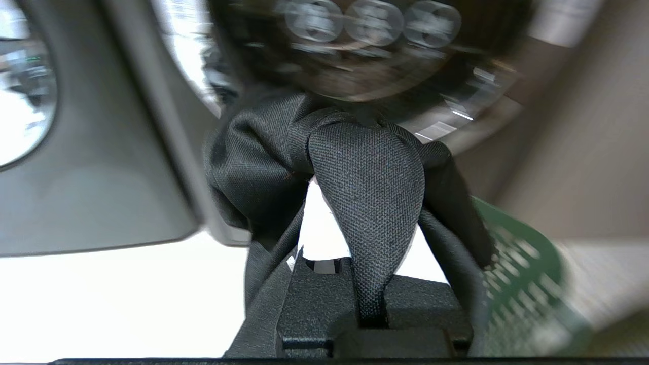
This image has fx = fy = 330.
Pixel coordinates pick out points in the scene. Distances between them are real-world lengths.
**Question:** What distance is there between the spot at pixel (322, 31) and the spot at pixel (165, 254)?
**Answer:** 66.8 cm.

**Question:** Distance of the spot at pixel (195, 295) from camera < 160 cm?
**Answer:** Yes.

**Question:** How far away does the spot at pixel (428, 65) sit from the point where this was shot?
**Answer:** 45.2 cm.

**Question:** What's the depth of the spot at pixel (27, 312) in this frame?
**Answer:** 70.9 cm.

